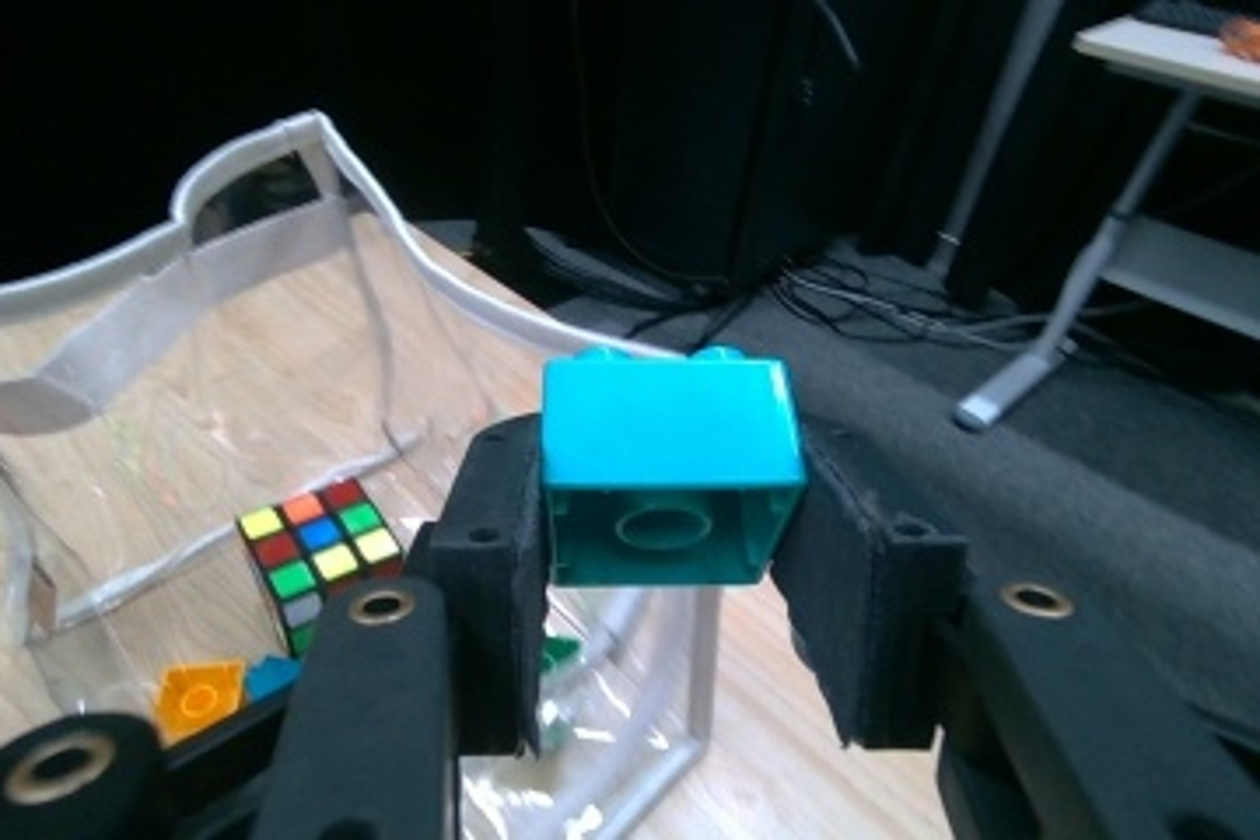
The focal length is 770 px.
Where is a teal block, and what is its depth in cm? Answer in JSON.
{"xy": [666, 470], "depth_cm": 8.3}
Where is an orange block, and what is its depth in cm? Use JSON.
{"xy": [201, 694], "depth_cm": 30.8}
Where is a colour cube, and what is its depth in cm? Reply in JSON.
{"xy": [316, 554], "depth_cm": 32.2}
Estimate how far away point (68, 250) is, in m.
1.078
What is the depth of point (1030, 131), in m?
1.696
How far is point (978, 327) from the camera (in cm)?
185.6
